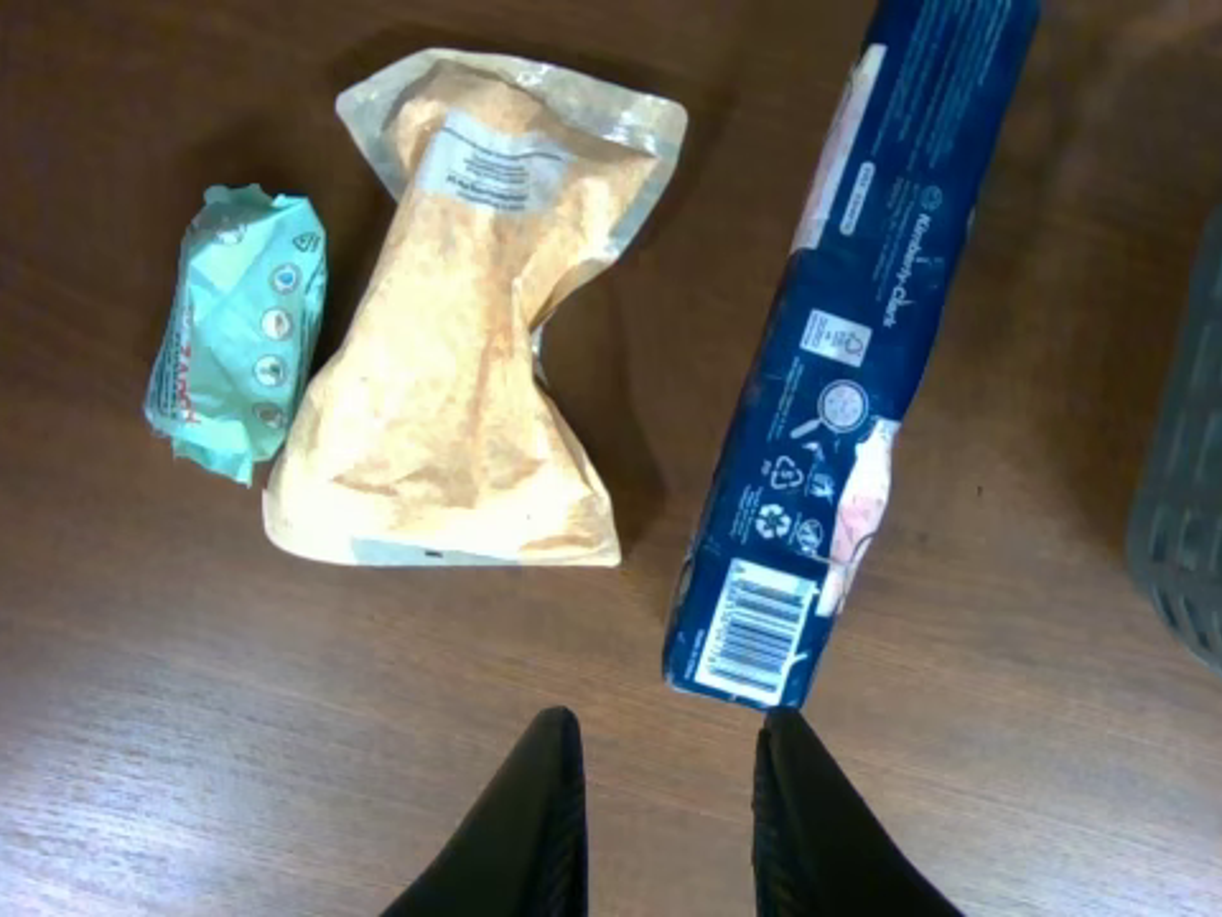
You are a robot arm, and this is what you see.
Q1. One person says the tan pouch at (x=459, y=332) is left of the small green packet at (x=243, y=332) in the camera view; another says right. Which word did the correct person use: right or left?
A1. Right.

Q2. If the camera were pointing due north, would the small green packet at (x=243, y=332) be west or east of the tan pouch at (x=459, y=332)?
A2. West.

